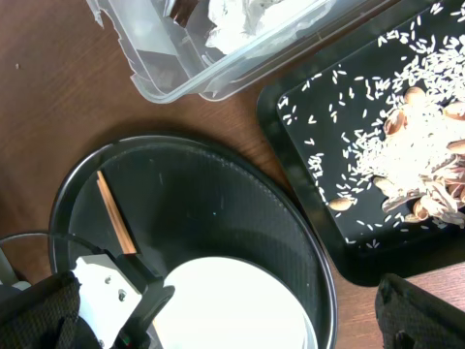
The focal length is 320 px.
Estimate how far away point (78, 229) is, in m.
0.412
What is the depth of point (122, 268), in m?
0.256
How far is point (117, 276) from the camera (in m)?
0.248
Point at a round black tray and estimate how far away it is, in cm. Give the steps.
Pixel: (203, 207)
Edges: (77, 164), (330, 272)
Size in the image = sqrt((330 - 77)**2 + (272 - 164)**2) = 275 px
Actual size ~ 30.1 cm
Distance = focal length * actual size / size in the image = 320 * 30.1 / 275 = 35.0 cm
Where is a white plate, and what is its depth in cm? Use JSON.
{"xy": [232, 309], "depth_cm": 35.0}
